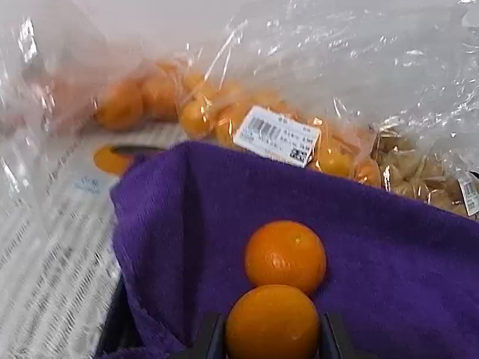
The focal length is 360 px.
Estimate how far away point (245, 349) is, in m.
0.11
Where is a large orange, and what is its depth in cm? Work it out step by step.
Pixel: (282, 253)
Endpoints: (246, 249), (325, 261)
Span in the image = sqrt((325 - 246)**2 + (261 - 249)**2) = 80 px
True span ~ 3.9 cm
Distance from the camera = focal length * true span / span in the image = 360 * 3.9 / 80 = 17.6 cm
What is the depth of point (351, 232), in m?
0.23
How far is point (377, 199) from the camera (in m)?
0.22
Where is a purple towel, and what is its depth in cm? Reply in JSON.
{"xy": [432, 290], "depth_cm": 21.8}
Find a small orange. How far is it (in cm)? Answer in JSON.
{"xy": [272, 327], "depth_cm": 11.0}
